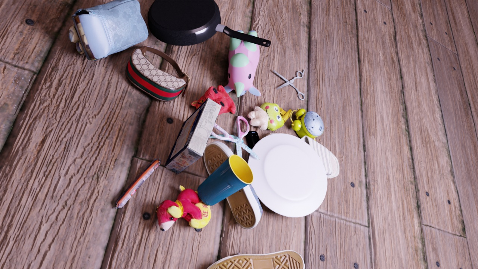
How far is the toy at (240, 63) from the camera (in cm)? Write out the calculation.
Edge pixels: (244, 41), (238, 97)
Real size across the view ≈ 16.6 cm
Size in the image = √((244 - 238)² + (97 - 41)²) = 56 px
Focal length ≈ 340 px
Depth = focal length · real size / size in the image = 340 · 16.6 / 56 = 100.8 cm
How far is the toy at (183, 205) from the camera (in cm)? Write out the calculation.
Edge pixels: (156, 210), (210, 210)
Real size across the view ≈ 12.5 cm
Size in the image = 210 - 156 = 54 px
Depth = focal length · real size / size in the image = 340 · 12.5 / 54 = 78.7 cm
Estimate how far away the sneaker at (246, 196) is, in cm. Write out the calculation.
Edge pixels: (209, 143), (255, 226)
Real size across the view ≈ 24.1 cm
Size in the image = √((255 - 209)² + (226 - 143)²) = 95 px
Depth = focal length · real size / size in the image = 340 · 24.1 / 95 = 86.3 cm
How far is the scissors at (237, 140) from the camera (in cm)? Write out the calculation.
Edge pixels: (214, 124), (258, 159)
Real size across the view ≈ 15.2 cm
Size in the image = √((258 - 214)² + (159 - 124)²) = 56 px
Depth = focal length · real size / size in the image = 340 · 15.2 / 56 = 92.3 cm
